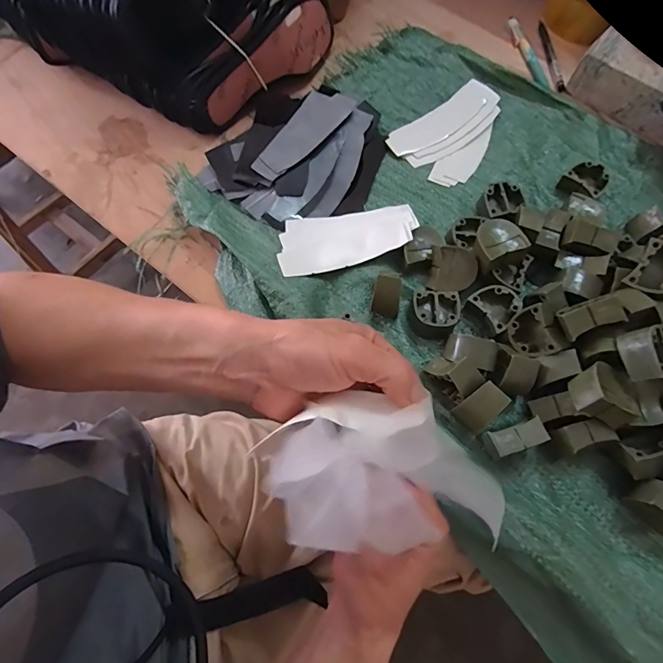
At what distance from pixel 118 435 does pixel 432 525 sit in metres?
0.335

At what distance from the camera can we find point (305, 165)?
1.448 ft

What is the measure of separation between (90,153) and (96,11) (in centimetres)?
14.8

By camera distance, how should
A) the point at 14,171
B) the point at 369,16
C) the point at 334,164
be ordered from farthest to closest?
1. the point at 14,171
2. the point at 369,16
3. the point at 334,164

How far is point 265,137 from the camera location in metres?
0.451

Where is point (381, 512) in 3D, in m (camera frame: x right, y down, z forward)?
(0.028, 0.102, 0.230)

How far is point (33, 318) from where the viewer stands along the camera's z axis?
0.284m

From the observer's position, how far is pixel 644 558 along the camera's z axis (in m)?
0.324

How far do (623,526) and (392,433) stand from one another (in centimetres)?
24.5

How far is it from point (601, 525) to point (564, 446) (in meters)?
0.080

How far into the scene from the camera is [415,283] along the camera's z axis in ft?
1.372

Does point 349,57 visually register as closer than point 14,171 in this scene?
Yes

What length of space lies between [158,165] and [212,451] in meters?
0.343

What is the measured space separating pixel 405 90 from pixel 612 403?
431mm

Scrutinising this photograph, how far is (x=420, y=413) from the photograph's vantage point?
25.7 cm

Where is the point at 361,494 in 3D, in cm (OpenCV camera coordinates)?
(1.7, 9.4, 23.4)

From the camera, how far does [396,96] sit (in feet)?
1.685

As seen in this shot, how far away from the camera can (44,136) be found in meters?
0.502

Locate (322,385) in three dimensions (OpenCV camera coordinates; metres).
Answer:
(-0.006, 0.035, 0.263)

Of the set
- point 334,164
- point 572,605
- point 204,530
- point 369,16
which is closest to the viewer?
point 572,605

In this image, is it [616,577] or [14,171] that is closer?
[616,577]

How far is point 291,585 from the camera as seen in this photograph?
0.363m

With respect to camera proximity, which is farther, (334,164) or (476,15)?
(476,15)
